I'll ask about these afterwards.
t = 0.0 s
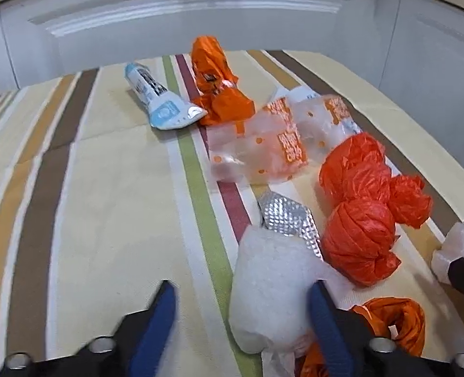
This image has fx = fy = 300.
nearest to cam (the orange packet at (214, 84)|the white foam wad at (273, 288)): the white foam wad
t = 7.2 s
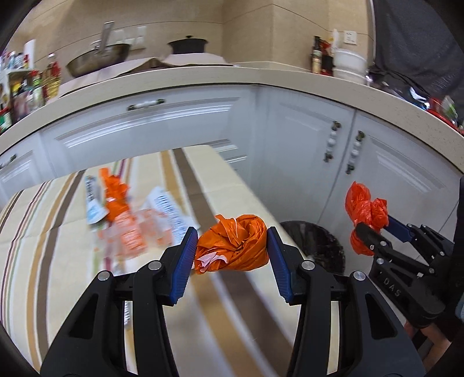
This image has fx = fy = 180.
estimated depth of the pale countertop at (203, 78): 19 inches
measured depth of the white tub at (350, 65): 21 inches
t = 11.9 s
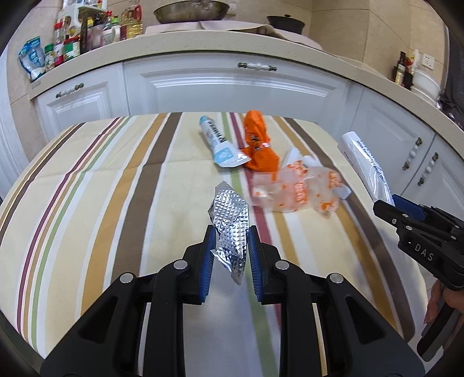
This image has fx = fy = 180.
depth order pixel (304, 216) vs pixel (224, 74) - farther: pixel (224, 74)
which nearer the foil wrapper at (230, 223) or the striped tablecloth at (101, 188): the foil wrapper
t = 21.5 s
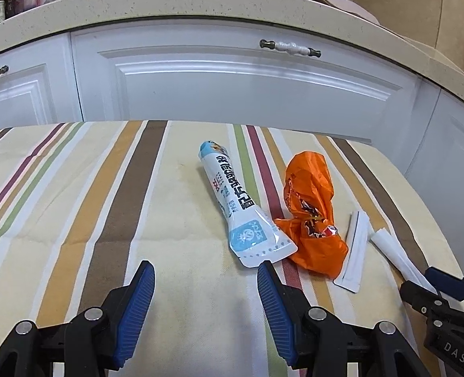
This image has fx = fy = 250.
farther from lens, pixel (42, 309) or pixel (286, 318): pixel (42, 309)
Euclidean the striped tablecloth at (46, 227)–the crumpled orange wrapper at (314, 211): 9 inches
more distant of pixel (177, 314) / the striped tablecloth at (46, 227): the striped tablecloth at (46, 227)
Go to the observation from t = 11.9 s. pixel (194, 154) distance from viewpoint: 11 inches
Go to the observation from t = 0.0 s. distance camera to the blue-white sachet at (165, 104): 10 inches
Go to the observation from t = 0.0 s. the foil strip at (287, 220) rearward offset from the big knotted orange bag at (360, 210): 1 inch
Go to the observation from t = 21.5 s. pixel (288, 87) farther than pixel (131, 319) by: 15 inches
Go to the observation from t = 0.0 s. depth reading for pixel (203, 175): 8 inches
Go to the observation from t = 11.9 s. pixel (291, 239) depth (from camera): 7 inches
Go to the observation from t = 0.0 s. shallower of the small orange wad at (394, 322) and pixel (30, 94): the small orange wad at (394, 322)
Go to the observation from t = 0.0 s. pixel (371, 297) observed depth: 6 inches
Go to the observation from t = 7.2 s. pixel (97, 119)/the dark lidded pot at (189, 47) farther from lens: the dark lidded pot at (189, 47)
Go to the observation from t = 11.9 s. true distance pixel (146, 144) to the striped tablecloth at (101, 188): 5 inches
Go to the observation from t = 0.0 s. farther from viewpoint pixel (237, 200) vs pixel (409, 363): pixel (237, 200)
